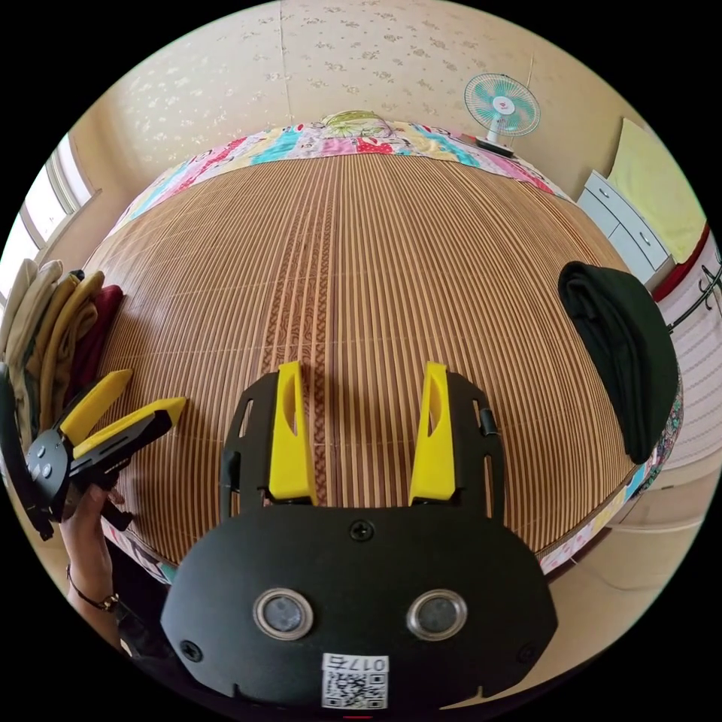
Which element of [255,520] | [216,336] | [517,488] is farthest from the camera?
[216,336]

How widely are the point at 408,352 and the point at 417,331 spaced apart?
1.9 centimetres

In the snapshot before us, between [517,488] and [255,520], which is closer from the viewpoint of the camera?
[255,520]

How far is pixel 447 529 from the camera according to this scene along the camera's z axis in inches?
1.67

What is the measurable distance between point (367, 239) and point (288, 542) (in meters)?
0.23

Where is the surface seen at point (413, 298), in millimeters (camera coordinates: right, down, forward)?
(45, -56, 163)

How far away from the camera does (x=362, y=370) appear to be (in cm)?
14.1

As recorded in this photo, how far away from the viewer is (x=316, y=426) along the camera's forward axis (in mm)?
129

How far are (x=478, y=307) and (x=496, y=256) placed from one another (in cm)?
9.6

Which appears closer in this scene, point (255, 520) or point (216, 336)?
point (255, 520)

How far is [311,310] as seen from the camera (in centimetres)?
15.9

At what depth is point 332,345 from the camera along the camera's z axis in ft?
0.48

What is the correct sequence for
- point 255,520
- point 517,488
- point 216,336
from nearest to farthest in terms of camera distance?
point 255,520 < point 517,488 < point 216,336

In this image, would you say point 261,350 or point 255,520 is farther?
point 261,350

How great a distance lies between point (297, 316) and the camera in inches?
6.19

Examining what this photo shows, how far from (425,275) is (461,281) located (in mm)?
35

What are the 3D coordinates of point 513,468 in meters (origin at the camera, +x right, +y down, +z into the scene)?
(0.108, 0.071, 0.113)

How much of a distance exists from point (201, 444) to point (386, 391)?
0.14 m

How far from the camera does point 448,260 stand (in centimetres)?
18.1

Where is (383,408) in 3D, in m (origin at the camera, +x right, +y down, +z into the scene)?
(0.016, 0.027, 0.132)

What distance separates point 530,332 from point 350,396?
171 mm

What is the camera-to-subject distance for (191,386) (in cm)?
13.6

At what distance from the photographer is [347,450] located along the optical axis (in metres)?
0.12
